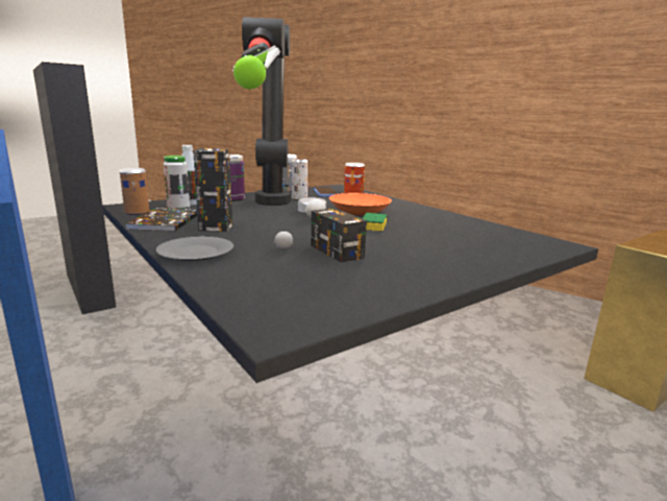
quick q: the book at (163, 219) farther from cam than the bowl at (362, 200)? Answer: Nope
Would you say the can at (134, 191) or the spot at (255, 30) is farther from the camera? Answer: The can at (134, 191) is the more distant one.
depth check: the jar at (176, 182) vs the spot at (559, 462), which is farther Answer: The more distant is the spot at (559, 462).
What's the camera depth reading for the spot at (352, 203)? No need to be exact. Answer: Roughly 1.4 meters from the viewpoint.
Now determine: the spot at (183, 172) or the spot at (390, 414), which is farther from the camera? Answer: The spot at (390, 414), it's more distant.
